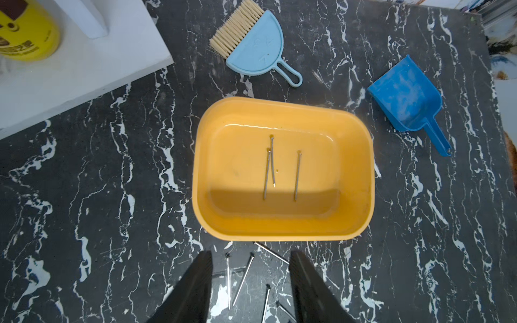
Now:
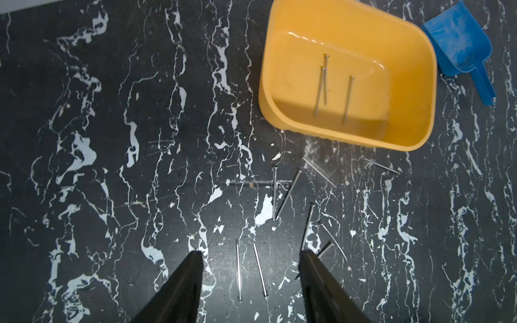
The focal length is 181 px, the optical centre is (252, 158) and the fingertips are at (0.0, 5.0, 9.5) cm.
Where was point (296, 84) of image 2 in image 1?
[243, 171]
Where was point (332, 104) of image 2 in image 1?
[281, 183]
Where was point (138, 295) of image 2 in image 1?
out of view
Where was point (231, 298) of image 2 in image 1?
out of view
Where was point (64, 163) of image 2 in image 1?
[19, 288]
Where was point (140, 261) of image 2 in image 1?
out of view
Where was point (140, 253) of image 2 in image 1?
out of view
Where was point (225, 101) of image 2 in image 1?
[174, 199]
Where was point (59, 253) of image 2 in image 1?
out of view
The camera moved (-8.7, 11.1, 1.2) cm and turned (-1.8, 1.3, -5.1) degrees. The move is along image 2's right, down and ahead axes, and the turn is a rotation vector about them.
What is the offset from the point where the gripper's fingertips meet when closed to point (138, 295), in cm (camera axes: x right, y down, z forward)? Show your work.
Match in image 1: out of view, so can't triangulate
Estimated depth ≈ 21.6 cm
Right of the camera ≈ -13.6 cm
Down from the camera ≈ 15.4 cm
From the fingertips = (right, down, depth) − fingertips = (-13.6, 15.4, 21.6) − (0.0, 5.0, 9.5) = (-13.6, 10.4, 12.1) cm
If I closed now, would that point be between the fingertips? no
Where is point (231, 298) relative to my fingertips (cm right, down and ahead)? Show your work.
Match in image 1: out of view, so can't triangulate
Estimated depth ≈ 23.9 cm
Right of the camera ≈ -2.8 cm
Down from the camera ≈ 17.4 cm
From the fingertips = (right, down, depth) − fingertips = (-2.8, 17.4, 23.9) − (0.0, 5.0, 9.5) = (-2.8, 12.4, 14.4) cm
If I closed now, would that point be between the fingertips? no
